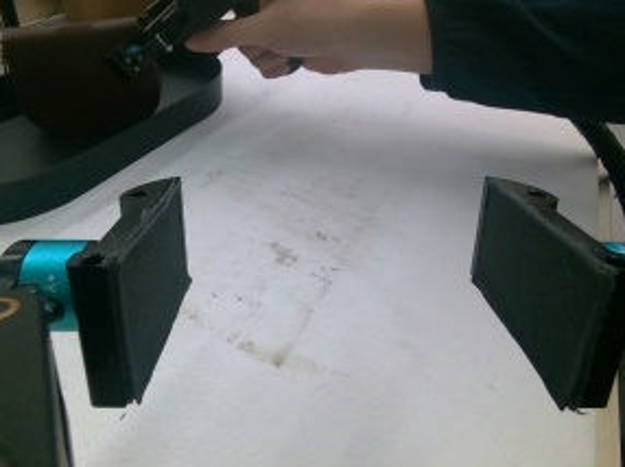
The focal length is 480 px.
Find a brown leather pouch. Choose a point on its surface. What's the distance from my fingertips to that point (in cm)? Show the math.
Where the fingertips would meet: at (329, 236), depth ≈ 11.4 cm
Brown leather pouch: at (81, 101), depth ≈ 37.0 cm
Ahead = object depth − fingertip depth = 37.0 − 11.4 = 25.6 cm
Right of the fingertips ≈ -17.1 cm
Down from the fingertips ≈ -8.8 cm
Straight-line distance = √(ahead² + right² + down²) = √(25.6² + (-17.1)² + (-8.8)²) = 32.0 cm
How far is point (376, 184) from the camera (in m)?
0.361
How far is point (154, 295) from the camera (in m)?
0.087
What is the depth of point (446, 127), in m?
0.445
